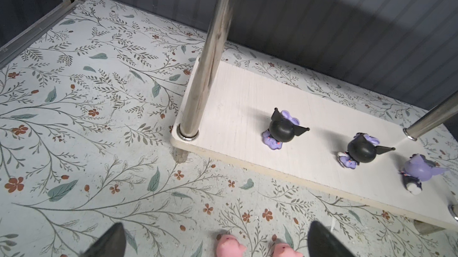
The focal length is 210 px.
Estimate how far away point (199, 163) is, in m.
0.34
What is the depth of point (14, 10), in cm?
43.2
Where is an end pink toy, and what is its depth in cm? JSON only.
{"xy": [229, 250], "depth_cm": 25.4}
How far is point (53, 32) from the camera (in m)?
0.42
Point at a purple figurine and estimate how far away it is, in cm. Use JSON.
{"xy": [419, 170], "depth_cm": 34.4}
